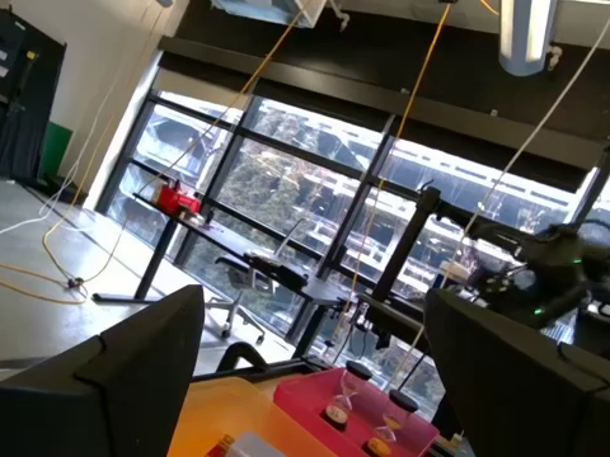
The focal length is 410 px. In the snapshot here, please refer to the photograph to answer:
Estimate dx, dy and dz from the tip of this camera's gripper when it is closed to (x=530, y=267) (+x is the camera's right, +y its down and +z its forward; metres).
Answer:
(0.297, 0.032, 0.457)

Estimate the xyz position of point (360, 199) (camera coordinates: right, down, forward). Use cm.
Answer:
(46.9, -24.6, 360.8)

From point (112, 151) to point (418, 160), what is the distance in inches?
135.78

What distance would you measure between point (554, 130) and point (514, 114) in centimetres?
30.1

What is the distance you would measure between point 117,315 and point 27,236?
125.3cm

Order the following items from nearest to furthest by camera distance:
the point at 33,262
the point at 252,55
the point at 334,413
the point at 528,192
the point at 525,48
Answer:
the point at 334,413 → the point at 525,48 → the point at 33,262 → the point at 528,192 → the point at 252,55

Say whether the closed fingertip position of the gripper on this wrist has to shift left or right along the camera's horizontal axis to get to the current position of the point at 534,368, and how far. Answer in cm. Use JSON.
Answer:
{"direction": "right", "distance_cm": 3.5}

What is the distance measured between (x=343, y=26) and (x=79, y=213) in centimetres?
337.8

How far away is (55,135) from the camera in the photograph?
15.021ft

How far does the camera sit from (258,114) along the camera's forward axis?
4183 millimetres

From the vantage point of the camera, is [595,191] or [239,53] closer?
[595,191]

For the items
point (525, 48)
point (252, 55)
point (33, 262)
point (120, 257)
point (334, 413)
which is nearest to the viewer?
point (334, 413)

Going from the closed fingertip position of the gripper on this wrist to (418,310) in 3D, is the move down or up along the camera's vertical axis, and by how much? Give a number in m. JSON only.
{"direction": "down", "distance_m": 0.231}

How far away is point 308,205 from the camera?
3834 mm

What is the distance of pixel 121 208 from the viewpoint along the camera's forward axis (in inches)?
182.19

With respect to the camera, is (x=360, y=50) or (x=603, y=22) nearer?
(x=603, y=22)

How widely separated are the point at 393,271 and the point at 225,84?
3.683m

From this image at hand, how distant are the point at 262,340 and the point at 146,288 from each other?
1.032m

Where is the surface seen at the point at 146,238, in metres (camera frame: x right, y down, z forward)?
(-1.746, 0.105, 4.411)

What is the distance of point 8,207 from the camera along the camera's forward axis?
11.736 ft

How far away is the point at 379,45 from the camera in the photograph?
12.067ft

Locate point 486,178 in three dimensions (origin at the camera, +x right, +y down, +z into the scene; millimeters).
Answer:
(1411, -393, 3329)

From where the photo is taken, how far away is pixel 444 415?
106.1 cm

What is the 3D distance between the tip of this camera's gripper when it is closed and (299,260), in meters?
3.665

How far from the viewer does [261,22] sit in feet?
13.898

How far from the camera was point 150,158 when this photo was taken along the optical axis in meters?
4.637

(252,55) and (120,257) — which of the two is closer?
(120,257)
